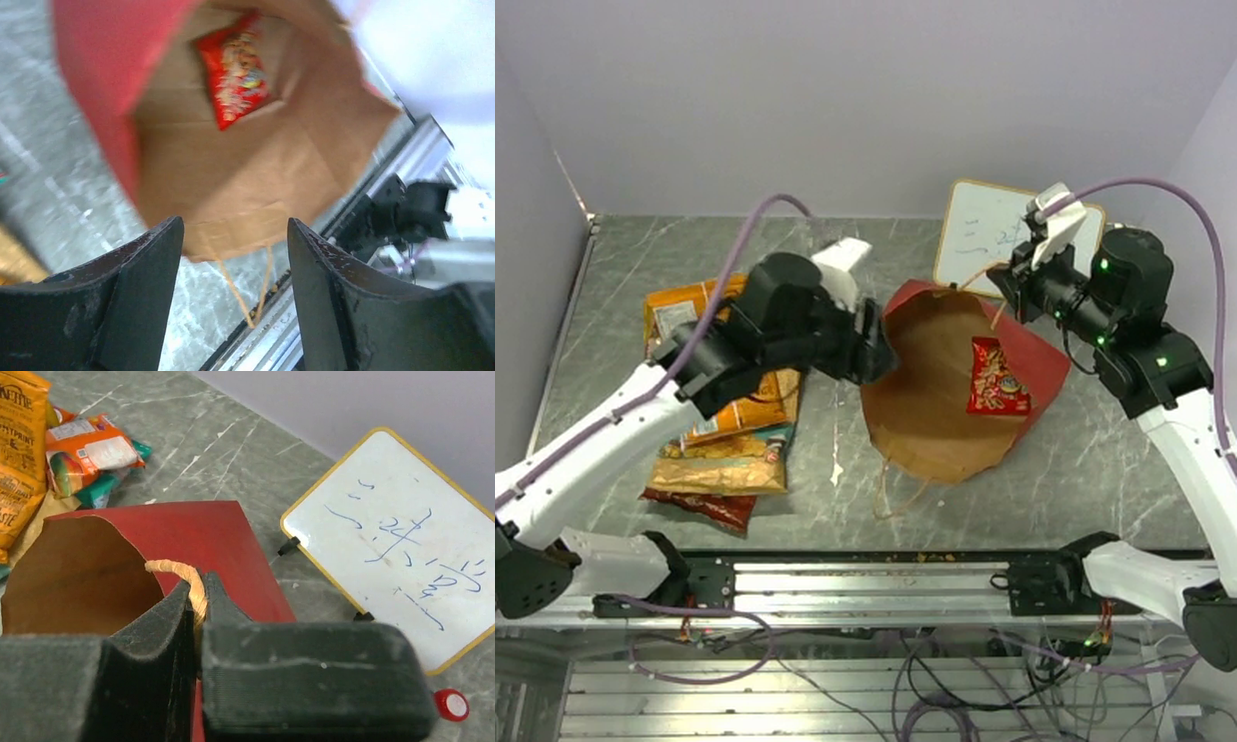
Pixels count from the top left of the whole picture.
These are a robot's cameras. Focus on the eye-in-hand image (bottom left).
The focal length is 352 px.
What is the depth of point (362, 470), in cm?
50.4
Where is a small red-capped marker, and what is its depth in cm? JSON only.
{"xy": [450, 705], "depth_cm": 40.2}
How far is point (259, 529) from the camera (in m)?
0.564
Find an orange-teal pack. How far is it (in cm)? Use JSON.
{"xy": [94, 457], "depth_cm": 50.8}
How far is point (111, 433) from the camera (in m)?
0.536
